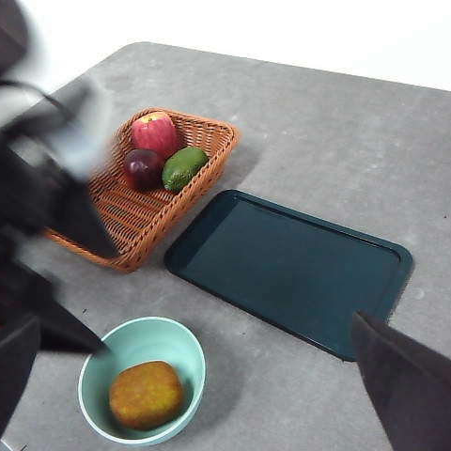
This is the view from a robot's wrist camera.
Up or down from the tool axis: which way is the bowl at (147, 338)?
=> down
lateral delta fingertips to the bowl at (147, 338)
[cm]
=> 5.0 cm to the left
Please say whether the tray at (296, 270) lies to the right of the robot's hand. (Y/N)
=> Y
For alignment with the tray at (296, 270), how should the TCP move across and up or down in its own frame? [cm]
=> 12.1 cm to the right and 16.2 cm down
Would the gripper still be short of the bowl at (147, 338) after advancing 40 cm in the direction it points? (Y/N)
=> N
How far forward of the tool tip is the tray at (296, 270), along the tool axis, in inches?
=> 13.7 in
